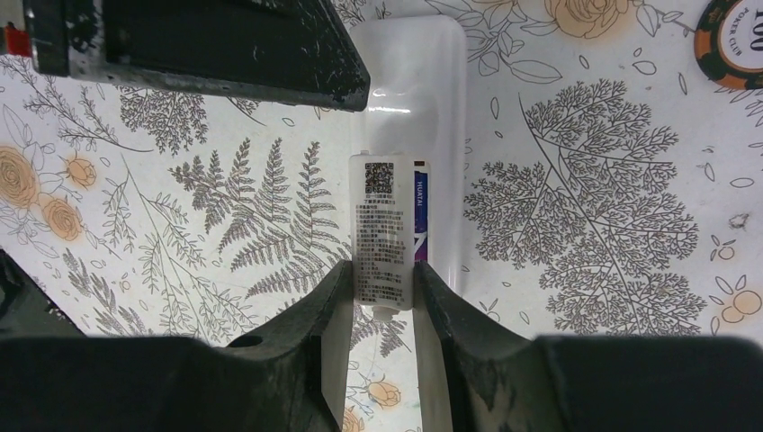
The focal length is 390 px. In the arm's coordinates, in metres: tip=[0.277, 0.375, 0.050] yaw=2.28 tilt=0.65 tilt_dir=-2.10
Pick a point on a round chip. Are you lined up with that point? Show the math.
Round chip: pixel (730, 29)
Where the gripper would land if lowered vertically: (383, 268)
Gap right in the picture ≈ 0.118 m
Gap up in the picture ≈ 0.085 m
Picture right, in the arm's axes = (cos(yaw), sin(yaw)) = (cos(2.28), sin(2.28)) = (-0.651, 0.759)
Picture up, in the arm's axes = (-sin(yaw), cos(yaw)) = (-0.759, -0.651)
Move = gap right × picture right + gap up × picture up = 0.118 × (-0.651, 0.759) + 0.085 × (-0.759, -0.651) = (-0.141, 0.034) m
New position = tip + move = (0.277, 0.375) + (-0.141, 0.034) = (0.136, 0.409) m
Length of the move = √((-0.141)² + 0.034²) = 0.145 m
Lined up (within 0.02 m)? 0.145 ≥ 0.02, so no
